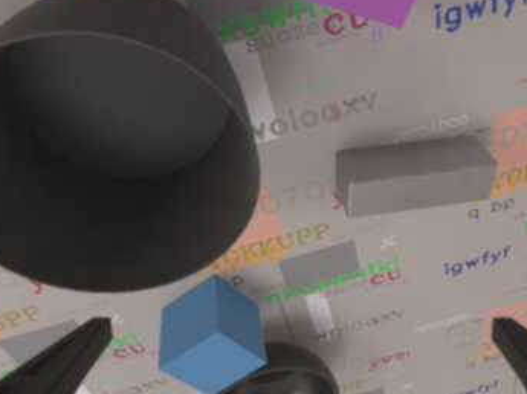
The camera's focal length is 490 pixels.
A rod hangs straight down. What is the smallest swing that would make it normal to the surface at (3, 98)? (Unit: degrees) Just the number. 81
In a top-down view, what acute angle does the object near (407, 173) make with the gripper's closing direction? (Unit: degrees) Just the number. 1
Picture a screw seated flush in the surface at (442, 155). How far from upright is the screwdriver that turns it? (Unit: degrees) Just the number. 90
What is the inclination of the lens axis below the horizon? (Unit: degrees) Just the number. 52
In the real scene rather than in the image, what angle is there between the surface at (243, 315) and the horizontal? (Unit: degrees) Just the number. 90
